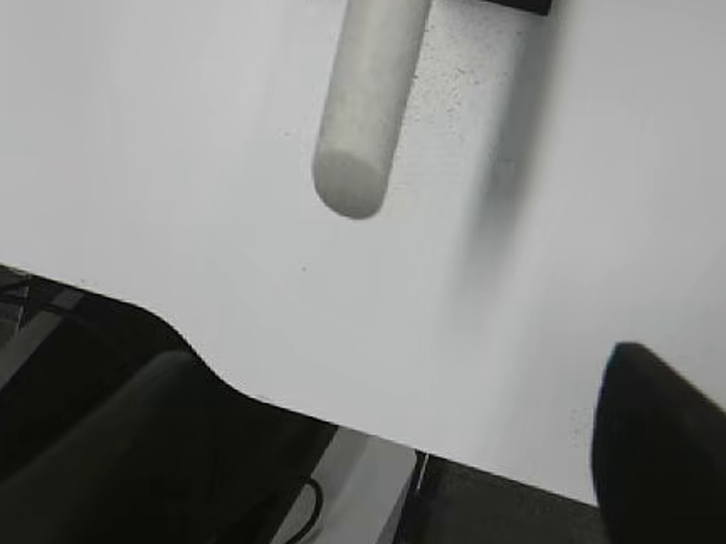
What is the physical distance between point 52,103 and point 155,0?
63mm

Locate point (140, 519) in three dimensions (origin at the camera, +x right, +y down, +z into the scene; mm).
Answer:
(-25, 28, 97)

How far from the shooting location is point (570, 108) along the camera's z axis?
323 millimetres

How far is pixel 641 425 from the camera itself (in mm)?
100

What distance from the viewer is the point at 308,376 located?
358 mm

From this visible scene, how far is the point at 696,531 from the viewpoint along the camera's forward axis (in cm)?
8.5

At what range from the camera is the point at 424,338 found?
347 mm

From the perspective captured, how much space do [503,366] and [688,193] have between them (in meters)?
0.102

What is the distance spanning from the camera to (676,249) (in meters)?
0.324

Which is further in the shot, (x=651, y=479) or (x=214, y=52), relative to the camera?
(x=214, y=52)

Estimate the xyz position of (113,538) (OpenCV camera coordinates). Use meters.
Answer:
(-0.026, 0.028, 0.089)

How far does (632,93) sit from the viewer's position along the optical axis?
318 mm

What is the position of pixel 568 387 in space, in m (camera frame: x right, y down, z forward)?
(0.085, 0.048, 0.339)

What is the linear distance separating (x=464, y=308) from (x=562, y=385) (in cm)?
5.1

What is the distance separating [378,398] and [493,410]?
0.160 feet

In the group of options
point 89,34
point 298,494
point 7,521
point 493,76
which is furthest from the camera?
point 298,494

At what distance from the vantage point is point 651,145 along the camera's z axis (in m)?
0.320

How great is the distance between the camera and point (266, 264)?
0.354 meters

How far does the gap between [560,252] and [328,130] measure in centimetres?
16.5

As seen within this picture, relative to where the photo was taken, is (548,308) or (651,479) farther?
(548,308)

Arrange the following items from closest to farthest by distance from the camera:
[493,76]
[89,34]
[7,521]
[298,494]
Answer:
[7,521] → [493,76] → [89,34] → [298,494]

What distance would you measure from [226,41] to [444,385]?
170 millimetres
